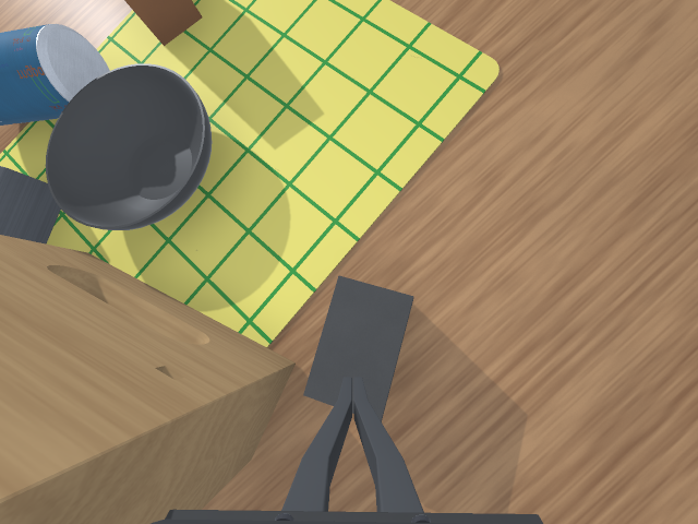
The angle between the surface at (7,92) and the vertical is 32 degrees.
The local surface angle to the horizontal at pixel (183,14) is 90 degrees.
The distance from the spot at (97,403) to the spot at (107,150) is 269 millimetres.
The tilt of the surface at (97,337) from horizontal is 90 degrees.
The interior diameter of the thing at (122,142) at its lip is 134 millimetres.
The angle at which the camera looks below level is 77 degrees.
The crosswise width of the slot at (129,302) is 35 millimetres.
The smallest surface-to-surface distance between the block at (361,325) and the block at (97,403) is 22 millimetres.
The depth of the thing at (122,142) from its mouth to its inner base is 38 millimetres.
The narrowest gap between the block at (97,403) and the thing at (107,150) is 27 millimetres.
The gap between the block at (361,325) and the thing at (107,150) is 133 millimetres.
